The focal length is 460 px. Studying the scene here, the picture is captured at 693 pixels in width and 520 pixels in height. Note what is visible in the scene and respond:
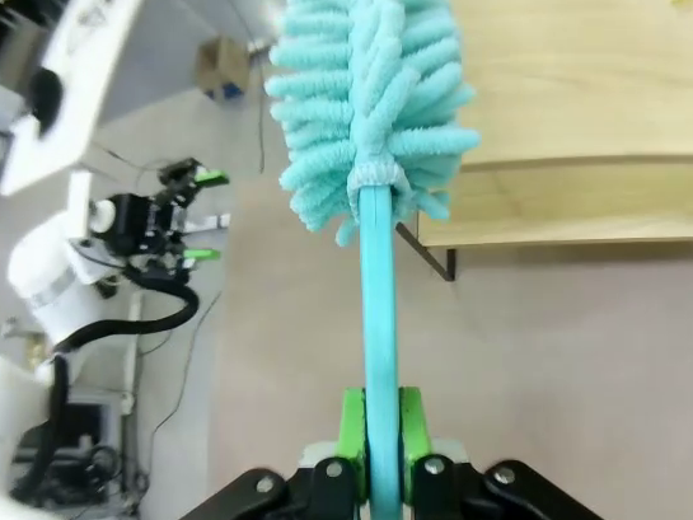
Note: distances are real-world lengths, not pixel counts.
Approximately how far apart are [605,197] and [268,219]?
53.7 centimetres

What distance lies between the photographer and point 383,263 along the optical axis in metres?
0.126

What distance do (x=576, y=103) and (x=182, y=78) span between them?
2.583 meters

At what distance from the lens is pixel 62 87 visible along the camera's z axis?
1347 mm

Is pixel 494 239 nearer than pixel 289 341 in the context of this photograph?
Yes

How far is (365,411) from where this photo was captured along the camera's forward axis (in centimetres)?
12.3

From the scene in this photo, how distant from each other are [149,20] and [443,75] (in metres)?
3.418

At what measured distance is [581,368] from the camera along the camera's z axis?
524 millimetres

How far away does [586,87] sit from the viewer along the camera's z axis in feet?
0.882

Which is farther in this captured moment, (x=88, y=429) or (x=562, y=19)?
(x=88, y=429)

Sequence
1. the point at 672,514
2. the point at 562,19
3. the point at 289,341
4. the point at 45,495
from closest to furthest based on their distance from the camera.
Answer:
the point at 562,19 < the point at 672,514 < the point at 289,341 < the point at 45,495

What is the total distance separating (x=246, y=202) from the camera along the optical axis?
805 millimetres

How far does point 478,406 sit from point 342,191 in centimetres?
50.5

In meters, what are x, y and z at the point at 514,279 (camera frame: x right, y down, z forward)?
(0.226, 0.025, 0.589)

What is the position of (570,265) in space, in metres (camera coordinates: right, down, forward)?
(0.298, 0.005, 0.562)

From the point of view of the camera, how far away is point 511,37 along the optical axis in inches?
11.86

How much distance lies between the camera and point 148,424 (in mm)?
1928

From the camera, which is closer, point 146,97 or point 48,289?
point 48,289

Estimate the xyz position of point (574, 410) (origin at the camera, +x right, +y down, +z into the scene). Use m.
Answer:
(0.291, 0.190, 0.514)

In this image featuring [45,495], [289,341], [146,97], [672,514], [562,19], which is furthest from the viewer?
[146,97]

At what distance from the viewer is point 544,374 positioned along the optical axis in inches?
21.34

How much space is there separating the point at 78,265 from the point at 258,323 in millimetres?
317

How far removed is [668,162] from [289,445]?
24.51 inches
